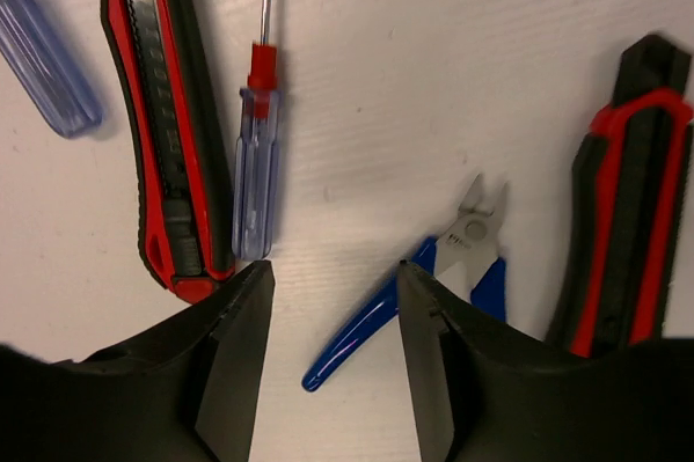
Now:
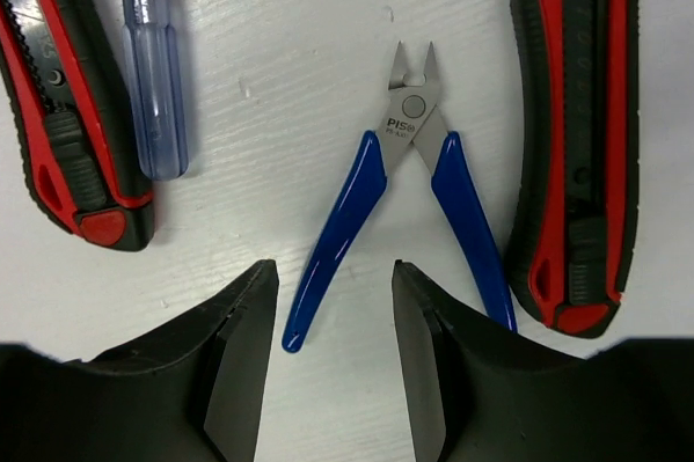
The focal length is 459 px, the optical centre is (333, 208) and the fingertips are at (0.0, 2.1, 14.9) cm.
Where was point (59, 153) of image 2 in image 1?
[170, 229]
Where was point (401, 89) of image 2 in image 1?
[468, 214]
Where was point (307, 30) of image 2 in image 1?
[389, 159]
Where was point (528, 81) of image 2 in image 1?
[576, 237]
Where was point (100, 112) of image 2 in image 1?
[208, 203]
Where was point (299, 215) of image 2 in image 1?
[353, 300]
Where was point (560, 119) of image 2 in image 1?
[599, 272]
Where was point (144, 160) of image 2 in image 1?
[235, 243]
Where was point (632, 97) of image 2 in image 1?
[666, 271]
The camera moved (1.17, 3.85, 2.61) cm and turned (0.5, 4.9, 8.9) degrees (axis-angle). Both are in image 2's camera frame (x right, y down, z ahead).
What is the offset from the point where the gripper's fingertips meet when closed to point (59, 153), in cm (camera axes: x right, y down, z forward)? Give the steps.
In image 1: (170, 229)
Lens distortion: small
With the camera's turn undone = (170, 229) rotated by (-0.5, -4.9, -8.9) degrees = (130, 263)
Disparity in y = 263 - 153 = 110 px
Pixels from centre = 263 - 208 = 55 px
Depth = (focal length * move down - pixels from centre * move ahead) / disparity = (459 * 3.85 - 55 * 2.61) / 110 = (1767.15 - 143.55) / 110 = 1623.6 / 110 = 14.8 cm
Right of the camera = (x - centre x) * depth / focal length = (59 - 333) * 14.8 / 459 = -8.8 cm
Down from the camera = (y - centre y) * depth / focal length = (153 - 208) * 14.8 / 459 = -1.8 cm
Offset = (right, down, depth) - fingertips = (-8.8, -1.8, 14.8) - (0.0, 2.1, 14.9) = (-8.8, -3.9, -0.1) cm
Would closing now pinch that exact spot? no
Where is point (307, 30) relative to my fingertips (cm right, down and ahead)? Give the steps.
In image 1: (389, 159)
Lens distortion: small
With the camera's turn undone = (389, 159) rotated by (-0.5, -4.9, -8.9) degrees = (342, 158)
Disparity in y = 158 - 30 = 128 px
Pixels from centre = 158 - 208 = -50 px
Depth = (focal length * move down - pixels from centre * move ahead) / disparity = (459 * 3.85 - (-50) * 2.61) / 128 = (1767.15 - (-130.5)) / 128 = 1897.65 / 128 = 14.8 cm
Right of the camera = (x - centre x) * depth / focal length = (307 - 333) * 14.8 / 459 = -0.8 cm
Down from the camera = (y - centre y) * depth / focal length = (30 - 208) * 14.8 / 459 = -5.7 cm
Offset = (right, down, depth) - fingertips = (-0.8, -5.7, 14.8) - (0.0, 2.1, 14.9) = (-0.8, -7.8, -0.1) cm
Would closing now pinch that exact spot? no
